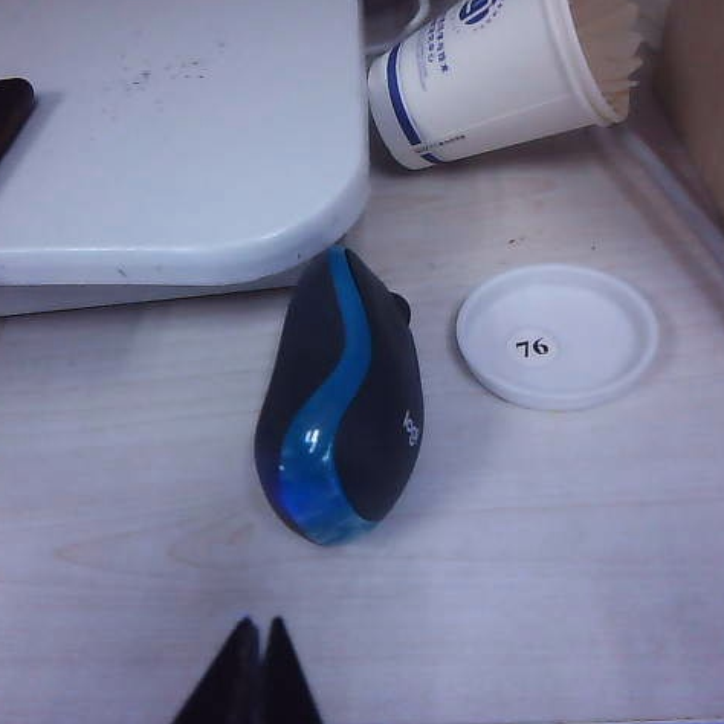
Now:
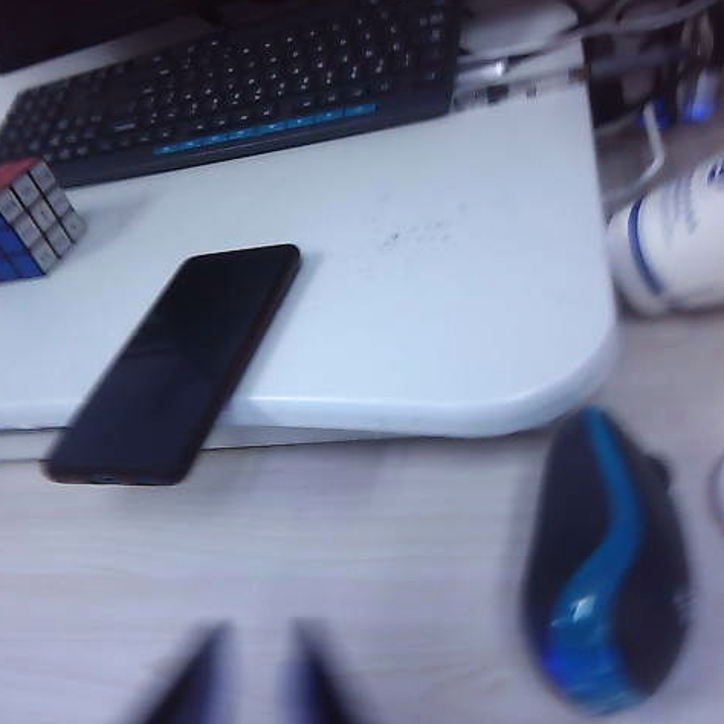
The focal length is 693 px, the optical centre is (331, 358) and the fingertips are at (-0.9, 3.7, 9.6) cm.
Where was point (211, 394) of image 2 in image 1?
out of view
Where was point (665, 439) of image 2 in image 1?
[413, 286]
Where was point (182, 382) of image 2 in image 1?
out of view
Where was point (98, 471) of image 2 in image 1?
out of view
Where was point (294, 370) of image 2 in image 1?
[21, 219]
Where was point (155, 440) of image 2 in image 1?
out of view
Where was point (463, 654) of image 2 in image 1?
[211, 506]
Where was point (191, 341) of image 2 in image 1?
out of view
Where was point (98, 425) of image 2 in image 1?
out of view
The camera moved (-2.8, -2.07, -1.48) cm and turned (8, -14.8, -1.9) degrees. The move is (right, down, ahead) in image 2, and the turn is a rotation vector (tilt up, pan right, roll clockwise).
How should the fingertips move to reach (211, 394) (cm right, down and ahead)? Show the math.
Same point in image 1: out of view, so can't triangulate
Depth by eye ≈ 28.9 cm
Right of the camera = (x - centre x) × depth / focal length = (211 - 331) × 28.9 / 693 = -5.0 cm
Down from the camera = (y - centre y) × depth / focal length = (394 - 358) × 28.9 / 693 = 1.5 cm
From the fingertips = (right, down, depth) - fingertips = (-5.0, 1.5, 28.9) - (-0.9, 3.7, 9.6) = (-4.1, -2.2, 19.3) cm
Between the fingers? no
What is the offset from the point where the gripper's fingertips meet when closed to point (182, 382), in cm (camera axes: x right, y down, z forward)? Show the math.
Same point in image 1: out of view, so can't triangulate
Depth by eye ≈ 30.3 cm
Right of the camera = (x - centre x) × depth / focal length = (182 - 331) × 30.3 / 693 = -6.5 cm
Down from the camera = (y - centre y) × depth / focal length = (382 - 358) × 30.3 / 693 = 1.0 cm
From the fingertips = (right, down, depth) - fingertips = (-6.5, 1.0, 30.3) - (-0.9, 3.7, 9.6) = (-5.6, -2.7, 20.7) cm
Between the fingers? no
